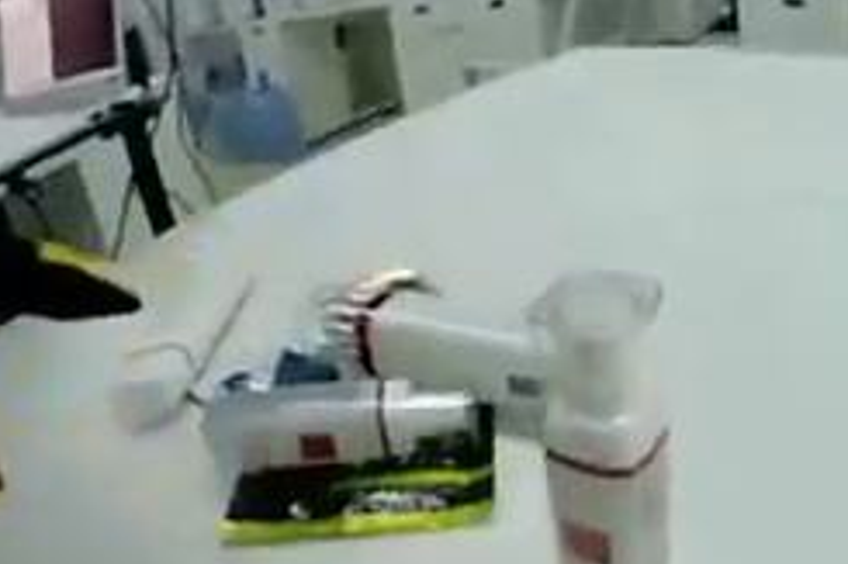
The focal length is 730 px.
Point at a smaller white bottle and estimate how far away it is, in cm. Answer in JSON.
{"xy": [603, 413], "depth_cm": 17.2}
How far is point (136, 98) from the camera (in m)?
0.65
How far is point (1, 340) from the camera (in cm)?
50.5
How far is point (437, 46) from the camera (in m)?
2.84
